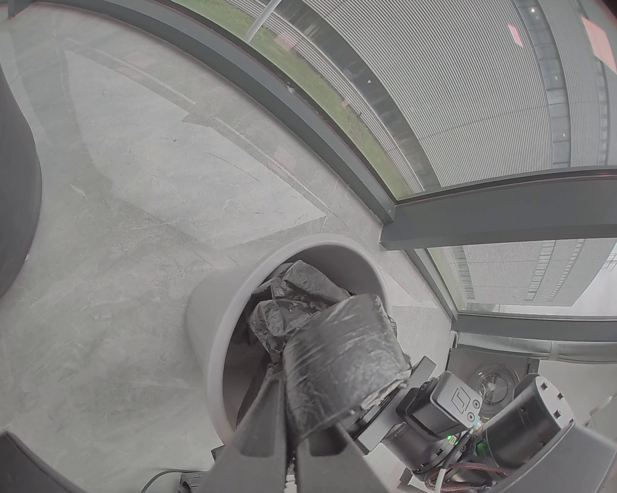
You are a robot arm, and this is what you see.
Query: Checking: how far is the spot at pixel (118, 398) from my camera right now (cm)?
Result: approximately 19 cm
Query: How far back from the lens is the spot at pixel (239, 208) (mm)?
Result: approximately 387 mm
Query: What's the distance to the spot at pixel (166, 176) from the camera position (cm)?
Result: approximately 29 cm
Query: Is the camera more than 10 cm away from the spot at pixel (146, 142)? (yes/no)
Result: yes
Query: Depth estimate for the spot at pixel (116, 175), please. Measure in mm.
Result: approximately 236 mm
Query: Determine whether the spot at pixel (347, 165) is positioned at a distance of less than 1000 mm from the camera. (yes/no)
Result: yes
